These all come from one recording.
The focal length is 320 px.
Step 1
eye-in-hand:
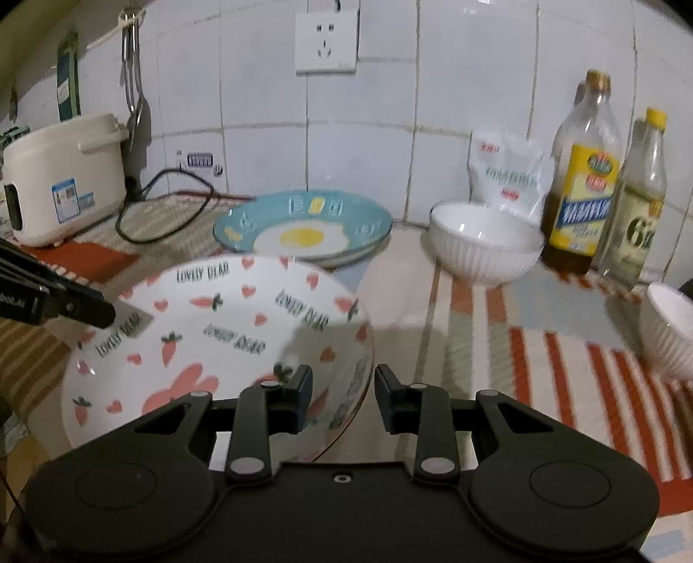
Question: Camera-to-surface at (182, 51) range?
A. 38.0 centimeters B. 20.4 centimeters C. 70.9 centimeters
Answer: A

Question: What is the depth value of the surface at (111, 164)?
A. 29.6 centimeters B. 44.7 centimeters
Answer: B

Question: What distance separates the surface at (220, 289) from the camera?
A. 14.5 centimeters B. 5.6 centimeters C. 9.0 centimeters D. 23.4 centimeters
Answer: D

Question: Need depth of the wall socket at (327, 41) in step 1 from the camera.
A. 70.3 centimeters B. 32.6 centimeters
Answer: B

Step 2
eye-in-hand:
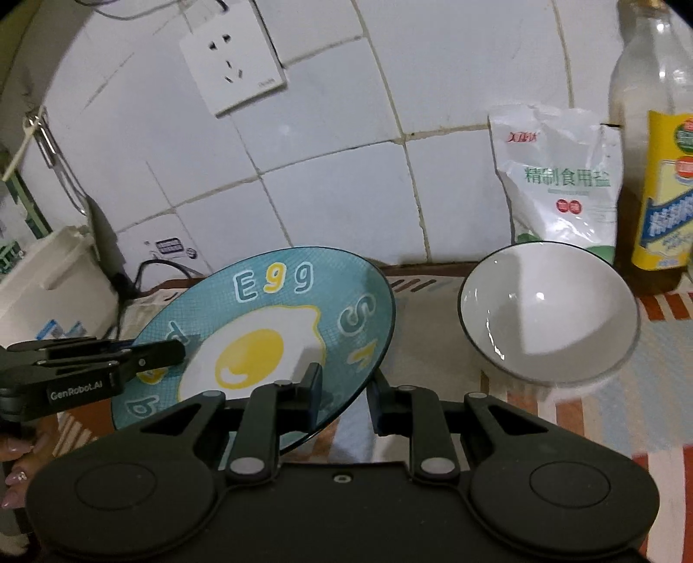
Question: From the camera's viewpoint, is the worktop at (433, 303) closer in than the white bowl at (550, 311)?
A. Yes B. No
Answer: B

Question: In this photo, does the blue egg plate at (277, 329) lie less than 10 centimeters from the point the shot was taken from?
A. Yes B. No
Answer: B

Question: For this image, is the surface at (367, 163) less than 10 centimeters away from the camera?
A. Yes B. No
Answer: B

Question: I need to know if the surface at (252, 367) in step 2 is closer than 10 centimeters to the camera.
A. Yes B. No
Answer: B

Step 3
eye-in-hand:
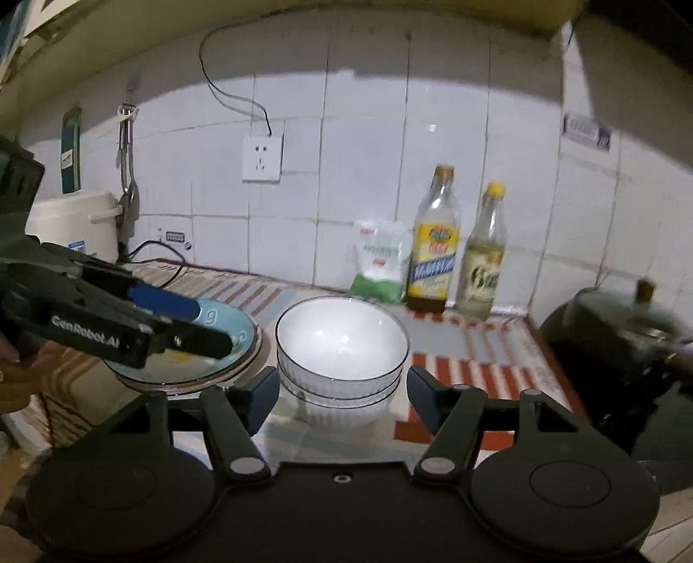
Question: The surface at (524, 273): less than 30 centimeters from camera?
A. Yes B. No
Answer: B

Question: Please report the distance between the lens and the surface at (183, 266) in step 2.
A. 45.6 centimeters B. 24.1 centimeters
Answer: A

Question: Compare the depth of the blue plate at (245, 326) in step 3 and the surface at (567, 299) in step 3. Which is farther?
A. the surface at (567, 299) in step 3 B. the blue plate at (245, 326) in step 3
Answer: A

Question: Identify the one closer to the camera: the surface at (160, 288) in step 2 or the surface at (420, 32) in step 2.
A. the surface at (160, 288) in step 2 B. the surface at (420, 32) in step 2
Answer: B

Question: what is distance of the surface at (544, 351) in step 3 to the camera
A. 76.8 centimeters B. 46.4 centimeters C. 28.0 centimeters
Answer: B

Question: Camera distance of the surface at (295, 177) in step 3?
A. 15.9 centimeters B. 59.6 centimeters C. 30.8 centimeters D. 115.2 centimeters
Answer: B

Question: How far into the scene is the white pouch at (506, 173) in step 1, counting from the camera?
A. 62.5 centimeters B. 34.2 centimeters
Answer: B

